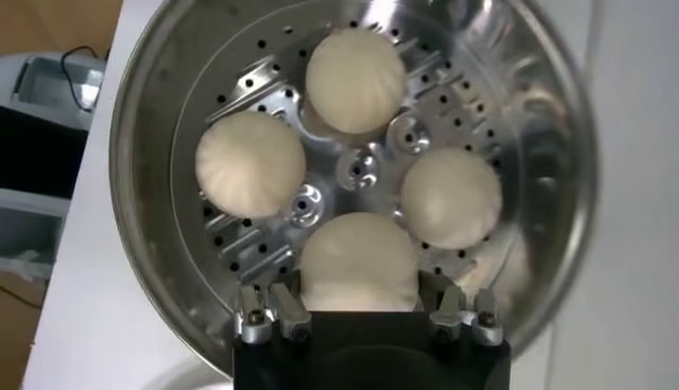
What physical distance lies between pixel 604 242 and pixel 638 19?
28.2 cm

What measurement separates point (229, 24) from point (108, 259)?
11.76 inches

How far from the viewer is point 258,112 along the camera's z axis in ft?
0.784

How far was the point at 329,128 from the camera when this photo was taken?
0.909 ft

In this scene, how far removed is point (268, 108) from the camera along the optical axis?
0.275 metres

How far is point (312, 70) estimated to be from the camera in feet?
0.829

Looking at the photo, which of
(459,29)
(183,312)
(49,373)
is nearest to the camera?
(183,312)

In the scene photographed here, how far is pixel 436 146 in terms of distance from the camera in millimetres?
284

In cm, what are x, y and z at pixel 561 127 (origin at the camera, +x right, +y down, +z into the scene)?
(14.3, -4.5, 22.5)

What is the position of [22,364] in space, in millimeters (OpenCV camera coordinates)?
(-925, 483, 999)

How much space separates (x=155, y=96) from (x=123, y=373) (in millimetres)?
330

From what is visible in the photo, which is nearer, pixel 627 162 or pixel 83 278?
pixel 83 278

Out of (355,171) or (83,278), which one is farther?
(83,278)

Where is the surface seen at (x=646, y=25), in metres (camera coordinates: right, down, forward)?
(0.379, -0.213, 0.432)

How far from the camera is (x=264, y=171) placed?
0.223 m

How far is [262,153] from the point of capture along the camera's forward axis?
22.3cm

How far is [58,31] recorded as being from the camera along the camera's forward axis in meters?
1.070

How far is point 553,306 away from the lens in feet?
0.679

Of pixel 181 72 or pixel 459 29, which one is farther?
pixel 459 29

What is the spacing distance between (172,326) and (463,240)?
0.192 m

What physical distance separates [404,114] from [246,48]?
13.7 cm

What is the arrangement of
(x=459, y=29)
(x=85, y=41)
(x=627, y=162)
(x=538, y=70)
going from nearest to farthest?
(x=538, y=70) < (x=459, y=29) < (x=627, y=162) < (x=85, y=41)

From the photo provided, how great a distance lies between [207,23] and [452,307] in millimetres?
234
